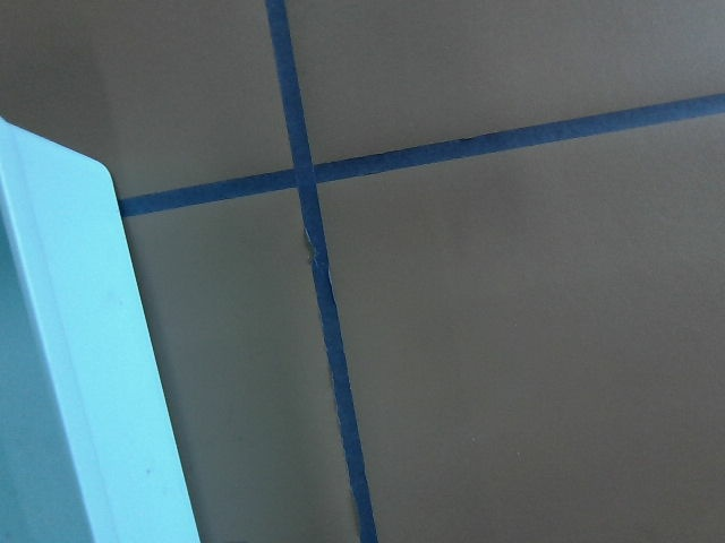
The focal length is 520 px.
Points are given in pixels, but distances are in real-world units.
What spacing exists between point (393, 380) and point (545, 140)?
0.508 ft

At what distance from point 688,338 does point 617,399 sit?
5.1cm

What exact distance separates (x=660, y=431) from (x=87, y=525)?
0.29 metres

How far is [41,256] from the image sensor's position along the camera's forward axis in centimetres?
19.4

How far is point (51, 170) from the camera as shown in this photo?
21.6cm

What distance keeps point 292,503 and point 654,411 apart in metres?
0.21

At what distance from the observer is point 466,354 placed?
0.29 metres

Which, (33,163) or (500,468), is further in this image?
(500,468)

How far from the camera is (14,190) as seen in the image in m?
0.18

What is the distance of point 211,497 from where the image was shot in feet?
0.98

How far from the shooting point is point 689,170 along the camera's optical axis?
281mm

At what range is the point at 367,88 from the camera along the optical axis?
28.0 cm

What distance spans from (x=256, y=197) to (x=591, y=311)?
194 mm

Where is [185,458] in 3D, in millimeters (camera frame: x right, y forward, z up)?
(-102, 298, -108)

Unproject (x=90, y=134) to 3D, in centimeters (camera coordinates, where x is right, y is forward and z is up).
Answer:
(-14.8, 28.3, 7.4)

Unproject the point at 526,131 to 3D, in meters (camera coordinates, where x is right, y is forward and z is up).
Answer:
(0.087, 0.281, 0.074)

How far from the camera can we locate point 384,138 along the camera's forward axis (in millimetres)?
282

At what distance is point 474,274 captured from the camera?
0.29 metres

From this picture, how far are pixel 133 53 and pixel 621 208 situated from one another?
0.28 metres

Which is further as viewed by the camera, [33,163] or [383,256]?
[383,256]
